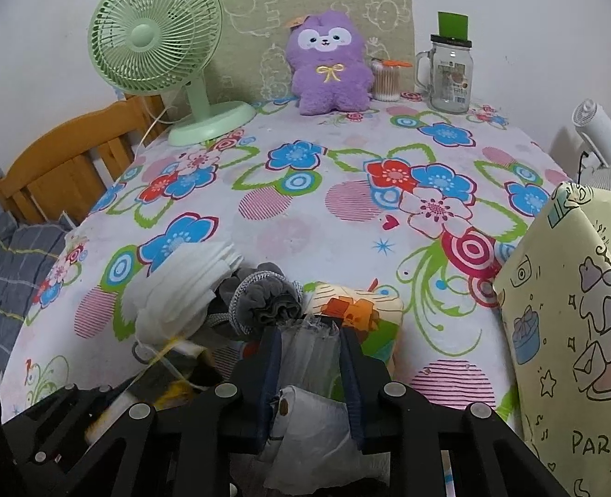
Q: Is the surface at 85,190 further away from the camera than the surface at 339,41? Reply YES or NO.
A: YES
Q: What's the camera's distance to the surface at 368,84?
A: 0.41m
Q: Tell me how much more distant the surface at 441,56 is than the surface at 394,205.
A: 0.10m
Q: What's the camera depth reading for the surface at 278,253?
A: 0.22m
Q: Given 0.05m, is the surface at 536,355 nearer the camera than that? Reply YES or NO.
A: NO
